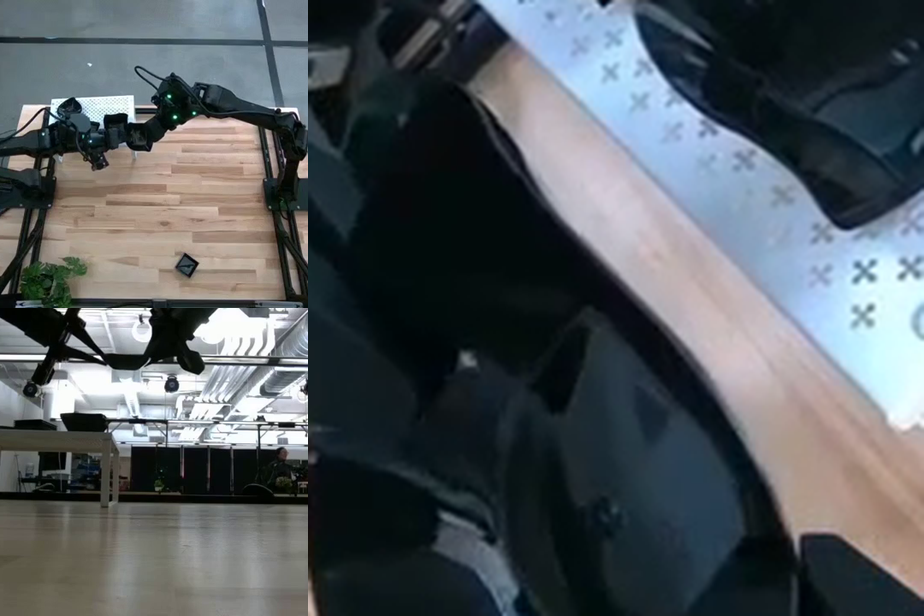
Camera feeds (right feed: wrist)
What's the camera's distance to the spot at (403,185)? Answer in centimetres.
14

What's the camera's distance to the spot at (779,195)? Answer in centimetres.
27

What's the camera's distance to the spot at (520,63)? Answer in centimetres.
53

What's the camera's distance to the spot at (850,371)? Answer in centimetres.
25

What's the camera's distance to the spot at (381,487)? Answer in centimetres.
16

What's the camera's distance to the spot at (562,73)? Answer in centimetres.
33

